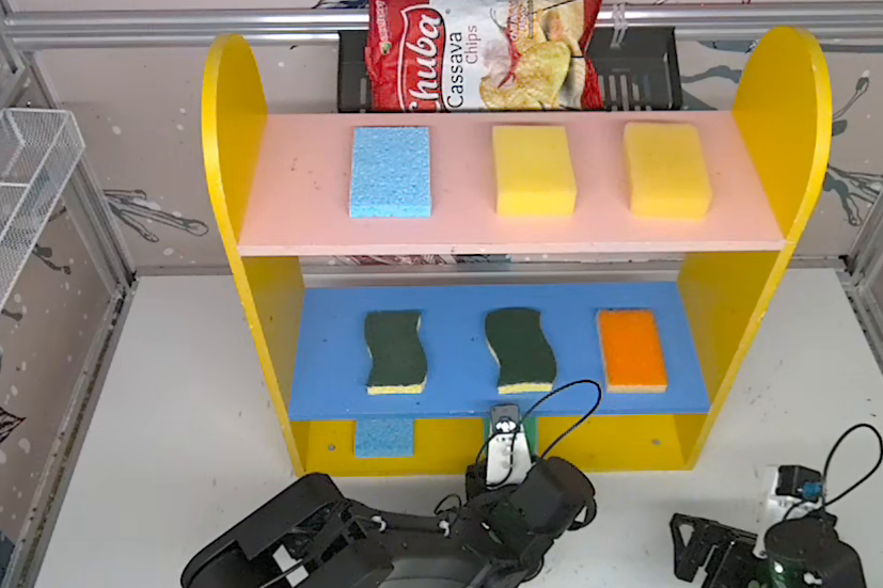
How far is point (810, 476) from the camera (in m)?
0.726
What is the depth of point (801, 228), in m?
0.683
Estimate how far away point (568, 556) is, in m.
0.934
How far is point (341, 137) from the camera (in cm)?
78.6
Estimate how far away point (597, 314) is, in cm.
96.2
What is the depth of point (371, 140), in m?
0.766
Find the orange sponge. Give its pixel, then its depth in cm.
(632, 344), 93.3 cm
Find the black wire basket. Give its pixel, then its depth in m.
(636, 60), 0.956 m
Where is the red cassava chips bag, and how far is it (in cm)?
(428, 51), 88.9 cm
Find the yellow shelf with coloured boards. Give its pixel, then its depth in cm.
(398, 280), 126.1 cm
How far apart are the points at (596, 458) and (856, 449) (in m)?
0.439
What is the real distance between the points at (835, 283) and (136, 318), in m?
1.093
